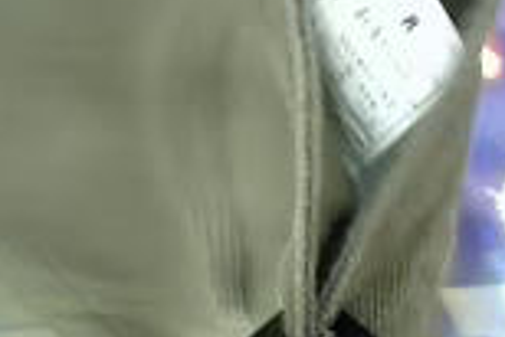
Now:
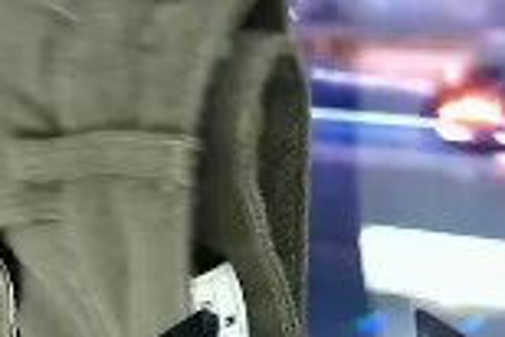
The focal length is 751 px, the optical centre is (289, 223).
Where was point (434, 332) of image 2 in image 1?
on the gripper
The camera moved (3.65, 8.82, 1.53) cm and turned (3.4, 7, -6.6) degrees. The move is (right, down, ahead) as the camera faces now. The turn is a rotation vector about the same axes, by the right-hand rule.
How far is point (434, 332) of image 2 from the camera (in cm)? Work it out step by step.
Same point in image 1: it moves with the camera, so can't triangulate
Estimated depth ≈ 14.4 cm
